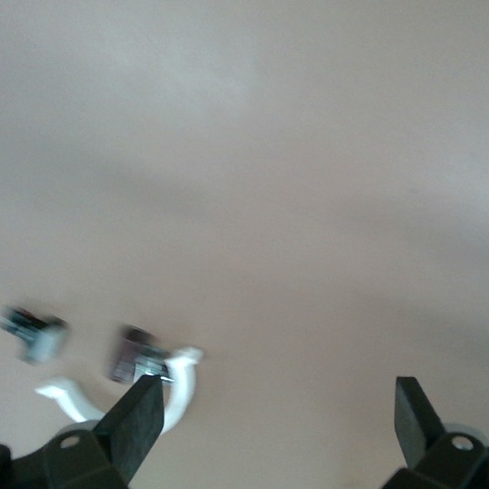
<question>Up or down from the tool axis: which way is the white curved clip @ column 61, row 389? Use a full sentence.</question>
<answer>In the end effector's frame, pointing straight at the white curved clip @ column 61, row 389 requires the gripper to move down.</answer>
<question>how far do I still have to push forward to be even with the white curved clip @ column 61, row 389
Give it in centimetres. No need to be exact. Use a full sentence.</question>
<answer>In the pointing direction, the distance still to close between the jaws and the white curved clip @ column 61, row 389 is 30 centimetres.</answer>
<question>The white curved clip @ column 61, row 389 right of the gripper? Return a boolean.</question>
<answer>False</answer>
